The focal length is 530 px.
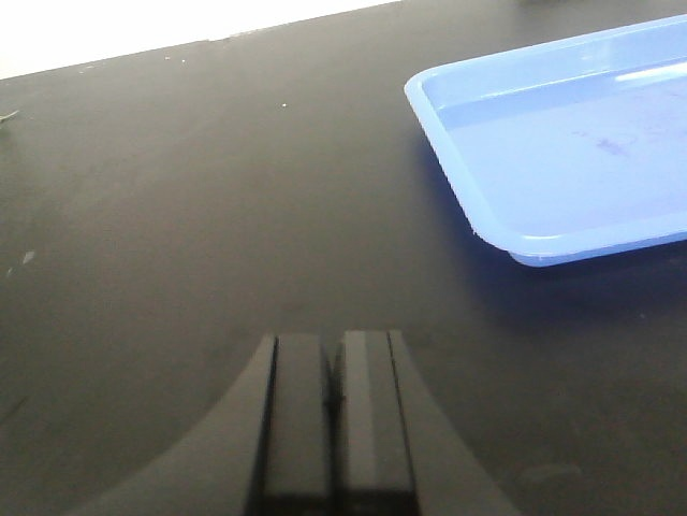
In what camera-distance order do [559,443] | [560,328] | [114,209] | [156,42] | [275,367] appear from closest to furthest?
[275,367]
[559,443]
[560,328]
[114,209]
[156,42]

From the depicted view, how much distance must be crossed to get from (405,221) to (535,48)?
0.706 feet

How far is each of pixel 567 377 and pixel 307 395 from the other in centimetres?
18.4

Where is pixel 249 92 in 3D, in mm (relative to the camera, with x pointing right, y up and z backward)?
(-94, 156, -582)

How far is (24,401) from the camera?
27.9 cm

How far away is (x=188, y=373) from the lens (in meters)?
0.276

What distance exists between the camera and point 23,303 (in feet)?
1.144

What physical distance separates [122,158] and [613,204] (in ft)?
1.365

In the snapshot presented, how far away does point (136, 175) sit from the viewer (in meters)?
0.471

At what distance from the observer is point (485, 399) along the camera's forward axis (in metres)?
0.234

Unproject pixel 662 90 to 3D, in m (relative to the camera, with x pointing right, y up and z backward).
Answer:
(0.255, 0.112, -0.416)

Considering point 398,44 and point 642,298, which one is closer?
point 642,298

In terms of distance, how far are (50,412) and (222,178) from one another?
0.222 metres

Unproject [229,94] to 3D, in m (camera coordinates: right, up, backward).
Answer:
(-0.119, 0.158, -0.594)

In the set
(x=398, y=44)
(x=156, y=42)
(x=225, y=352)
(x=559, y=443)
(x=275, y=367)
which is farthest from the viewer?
(x=156, y=42)

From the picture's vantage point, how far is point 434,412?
0.282ft

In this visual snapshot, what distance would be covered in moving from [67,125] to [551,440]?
592 millimetres

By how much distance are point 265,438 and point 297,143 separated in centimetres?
40.1

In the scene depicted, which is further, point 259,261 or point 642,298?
point 259,261

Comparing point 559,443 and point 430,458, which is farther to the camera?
point 559,443

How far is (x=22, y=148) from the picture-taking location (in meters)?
0.572

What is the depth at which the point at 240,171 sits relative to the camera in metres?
0.442

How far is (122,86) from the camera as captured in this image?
2.217 feet
